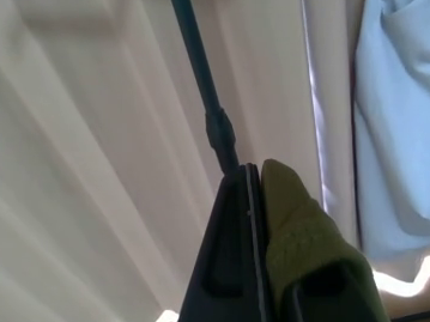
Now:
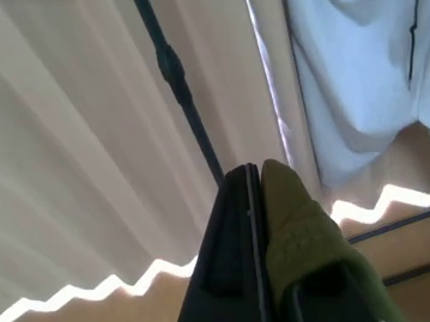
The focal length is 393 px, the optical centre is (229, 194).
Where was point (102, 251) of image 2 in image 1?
[109, 301]
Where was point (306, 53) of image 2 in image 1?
[369, 123]
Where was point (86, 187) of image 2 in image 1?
[102, 239]
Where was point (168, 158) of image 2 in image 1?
[195, 216]
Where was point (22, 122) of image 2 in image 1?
[40, 166]
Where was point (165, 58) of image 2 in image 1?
[216, 123]
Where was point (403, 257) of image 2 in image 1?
out of view
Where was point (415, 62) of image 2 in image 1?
out of view
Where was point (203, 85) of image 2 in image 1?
[245, 144]
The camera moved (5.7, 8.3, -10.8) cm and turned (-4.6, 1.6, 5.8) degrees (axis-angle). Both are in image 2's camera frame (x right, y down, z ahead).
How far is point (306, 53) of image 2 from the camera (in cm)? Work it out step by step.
In image 1: (369, 123)
Lens distortion: small
Without the rotation = (369, 123) rotated by (4.6, -1.6, -5.8) degrees = (350, 77)
Parallax in x = 350 - 306 = 44 px
Pixels from centre = 350 - 229 = 121 px
Depth = (focal length * move right - pixels from centre * move ahead) / parallax = (393 * 5.7 - 121 * (-10.8)) / 44 = (2240.1 - (-1306.8)) / 44 = 3546.9 / 44 = 80.6 cm
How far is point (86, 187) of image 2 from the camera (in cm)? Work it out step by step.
In image 1: (102, 239)
Lens distortion: small
Without the rotation = (102, 239) rotated by (4.6, -1.6, -5.8) degrees = (94, 221)
Parallax in y = 221 - 187 = 34 px
Pixels from centre = 221 - 194 = 27 px
Depth = (focal length * move down - pixels from centre * move ahead) / parallax = (393 * 8.3 - 27 * (-10.8)) / 34 = (3261.9 - (-291.6)) / 34 = 3553.5 / 34 = 104.5 cm
